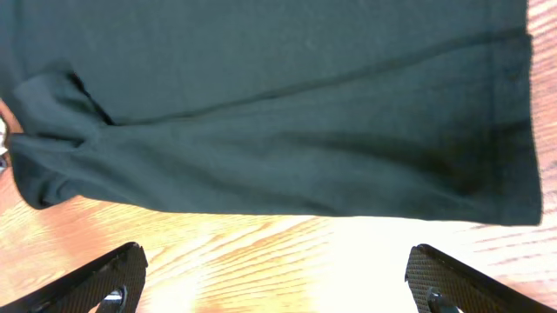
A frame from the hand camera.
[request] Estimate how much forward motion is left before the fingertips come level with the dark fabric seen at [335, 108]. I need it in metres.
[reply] 0.144 m
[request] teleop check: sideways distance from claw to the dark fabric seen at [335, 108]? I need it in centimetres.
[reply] right 4.5 cm
